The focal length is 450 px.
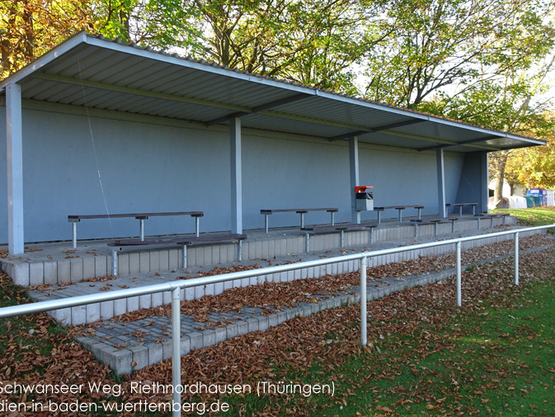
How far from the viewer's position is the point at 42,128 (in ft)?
25.0

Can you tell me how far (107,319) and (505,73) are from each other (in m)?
20.0

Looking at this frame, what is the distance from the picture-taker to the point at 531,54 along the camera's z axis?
1729 centimetres

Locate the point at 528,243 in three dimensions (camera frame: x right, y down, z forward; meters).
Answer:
(7.10, 0.98, 13.02)

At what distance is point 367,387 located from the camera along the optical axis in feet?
12.6

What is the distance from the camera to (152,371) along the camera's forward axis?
3692 mm

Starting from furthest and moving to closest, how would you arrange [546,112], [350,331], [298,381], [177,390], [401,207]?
[546,112] > [401,207] > [350,331] > [298,381] > [177,390]

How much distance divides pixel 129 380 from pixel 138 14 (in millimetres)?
12436

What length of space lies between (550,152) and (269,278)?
2513cm

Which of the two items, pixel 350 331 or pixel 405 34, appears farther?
pixel 405 34

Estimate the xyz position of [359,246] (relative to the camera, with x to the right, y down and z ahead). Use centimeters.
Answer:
(181, 84, 1005)

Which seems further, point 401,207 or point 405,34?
point 405,34

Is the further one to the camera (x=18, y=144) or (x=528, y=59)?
(x=528, y=59)

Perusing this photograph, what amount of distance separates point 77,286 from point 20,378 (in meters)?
2.13

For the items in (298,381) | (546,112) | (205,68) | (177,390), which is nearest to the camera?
(177,390)

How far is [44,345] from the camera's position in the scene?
12.8 ft

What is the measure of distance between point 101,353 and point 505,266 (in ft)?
26.2

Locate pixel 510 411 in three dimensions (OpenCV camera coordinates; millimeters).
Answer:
(1792, 1560, 3524)

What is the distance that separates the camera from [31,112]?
7498 millimetres

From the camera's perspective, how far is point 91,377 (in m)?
3.49

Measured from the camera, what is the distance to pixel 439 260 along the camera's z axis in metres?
9.18

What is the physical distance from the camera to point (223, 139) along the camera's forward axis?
1037 centimetres

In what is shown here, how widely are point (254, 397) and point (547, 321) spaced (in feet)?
13.9
